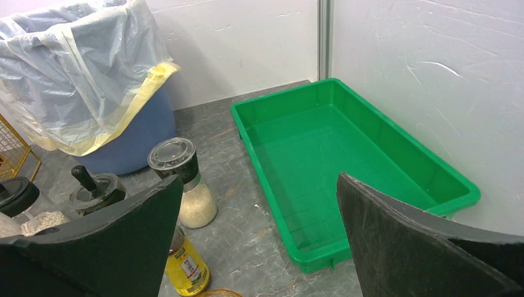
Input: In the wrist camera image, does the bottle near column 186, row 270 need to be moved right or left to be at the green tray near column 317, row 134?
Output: Right
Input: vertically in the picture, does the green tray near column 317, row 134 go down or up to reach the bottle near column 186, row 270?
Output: Down
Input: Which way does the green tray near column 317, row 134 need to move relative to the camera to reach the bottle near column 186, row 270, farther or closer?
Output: Closer
